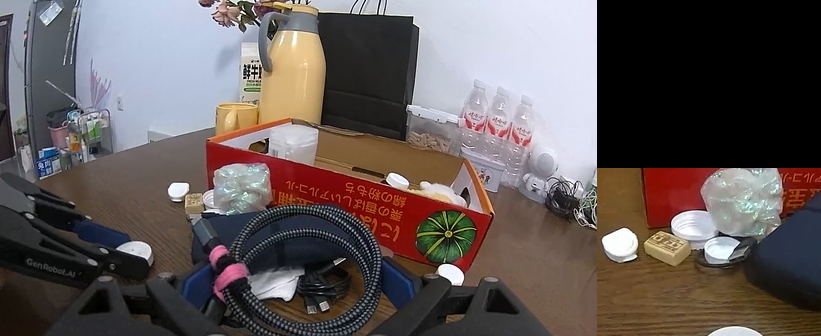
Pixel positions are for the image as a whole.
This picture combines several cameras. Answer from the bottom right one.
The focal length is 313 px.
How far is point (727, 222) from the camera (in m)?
0.228
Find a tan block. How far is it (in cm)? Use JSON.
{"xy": [666, 248], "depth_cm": 23.1}
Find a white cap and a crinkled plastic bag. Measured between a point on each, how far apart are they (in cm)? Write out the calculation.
White cap: at (620, 244), depth: about 23.1 cm
Crinkled plastic bag: at (743, 198), depth: about 21.8 cm
Difference across the image: about 10.0 cm
Depth difference = 23.1 - 21.8 = 1.3 cm
Total distance = sqrt(difference across the image^2 + depth difference^2) = sqrt(10.0^2 + 1.3^2) = 10.1 cm
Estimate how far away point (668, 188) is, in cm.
25.2
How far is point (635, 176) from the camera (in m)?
0.375
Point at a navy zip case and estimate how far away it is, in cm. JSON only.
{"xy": [818, 257], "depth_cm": 19.4}
